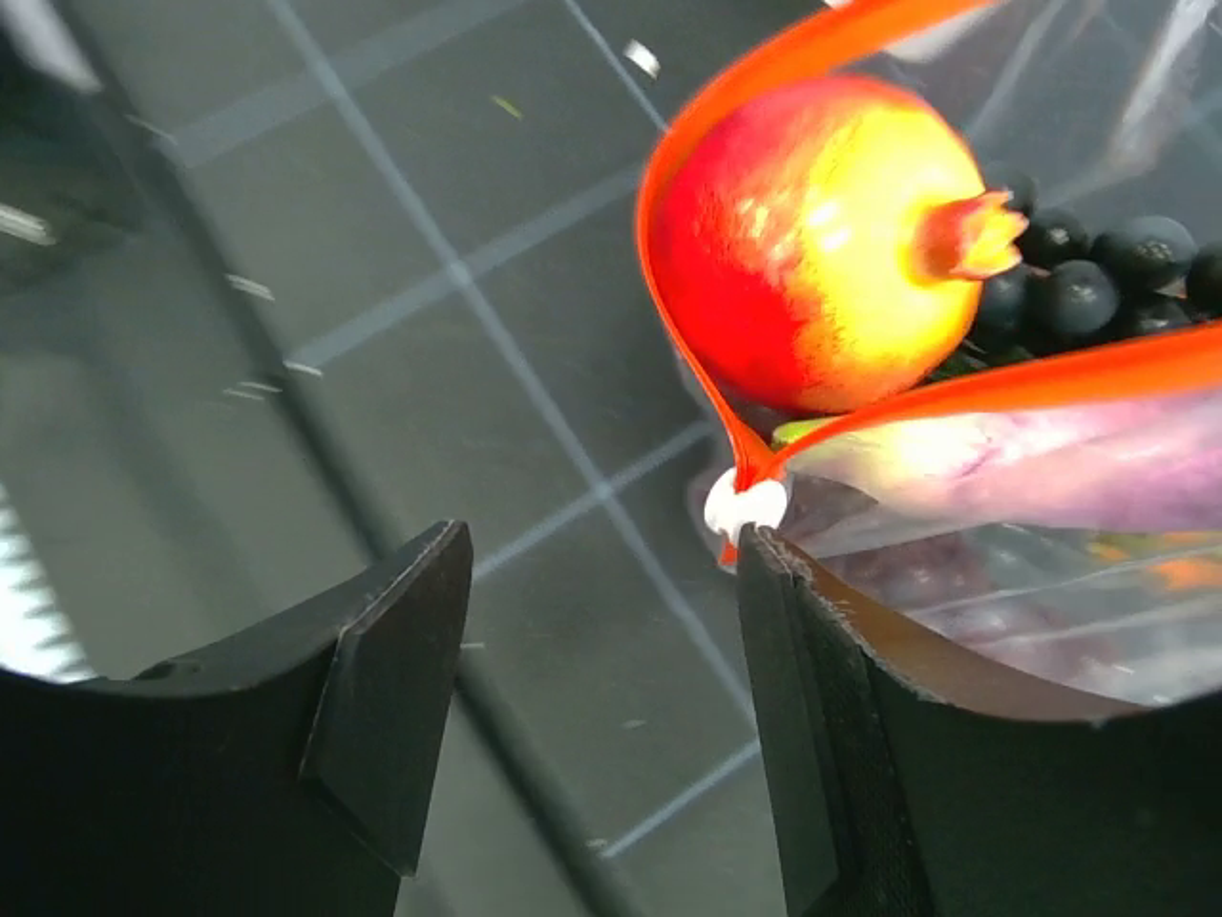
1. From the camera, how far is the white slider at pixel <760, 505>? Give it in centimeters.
Looks like 15.4 centimeters.
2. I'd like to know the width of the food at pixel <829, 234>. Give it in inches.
Roughly 2.6 inches.
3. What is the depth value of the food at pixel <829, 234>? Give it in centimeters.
That's 14.2 centimeters.
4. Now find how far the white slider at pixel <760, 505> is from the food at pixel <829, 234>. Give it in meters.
Best guess: 0.055 meters.
